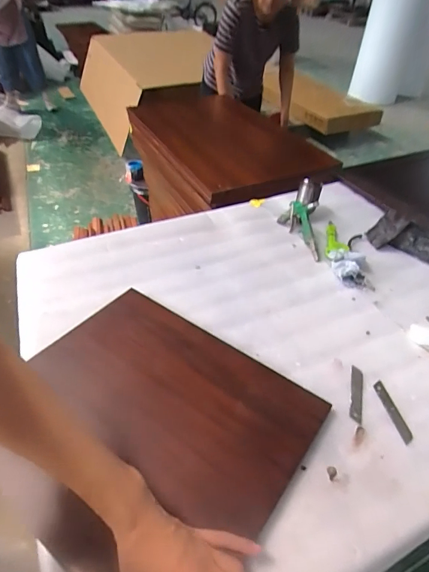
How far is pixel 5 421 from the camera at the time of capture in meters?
0.359

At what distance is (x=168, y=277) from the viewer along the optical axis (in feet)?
2.594

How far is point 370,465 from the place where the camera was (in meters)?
0.500

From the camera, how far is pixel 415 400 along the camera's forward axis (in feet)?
1.879

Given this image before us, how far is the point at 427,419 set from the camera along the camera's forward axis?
21.59 inches

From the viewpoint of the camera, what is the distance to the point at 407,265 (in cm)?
80.6

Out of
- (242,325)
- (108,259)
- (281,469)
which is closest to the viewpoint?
(281,469)

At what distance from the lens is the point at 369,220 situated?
0.921 metres

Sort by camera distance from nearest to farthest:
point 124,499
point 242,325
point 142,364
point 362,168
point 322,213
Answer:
1. point 124,499
2. point 142,364
3. point 242,325
4. point 322,213
5. point 362,168

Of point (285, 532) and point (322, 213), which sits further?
point (322, 213)

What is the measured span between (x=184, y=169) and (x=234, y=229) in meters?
0.765

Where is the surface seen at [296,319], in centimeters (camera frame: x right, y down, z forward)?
(15.5, 6.3, 70.1)

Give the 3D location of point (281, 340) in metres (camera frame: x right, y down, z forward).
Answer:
(0.118, 0.097, 0.659)

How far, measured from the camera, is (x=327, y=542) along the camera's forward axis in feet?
1.428

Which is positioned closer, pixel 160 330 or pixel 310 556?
pixel 310 556

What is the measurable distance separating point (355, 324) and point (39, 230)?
8.303 ft

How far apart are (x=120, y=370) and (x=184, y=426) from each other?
146 millimetres

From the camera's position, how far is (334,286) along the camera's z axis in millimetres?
760

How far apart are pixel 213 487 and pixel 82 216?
8.513ft

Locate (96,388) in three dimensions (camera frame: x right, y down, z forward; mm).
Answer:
(-188, 164, 594)

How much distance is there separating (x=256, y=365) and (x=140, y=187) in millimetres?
1801

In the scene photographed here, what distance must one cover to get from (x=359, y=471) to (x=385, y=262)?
19.21 inches

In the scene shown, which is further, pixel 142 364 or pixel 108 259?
pixel 108 259
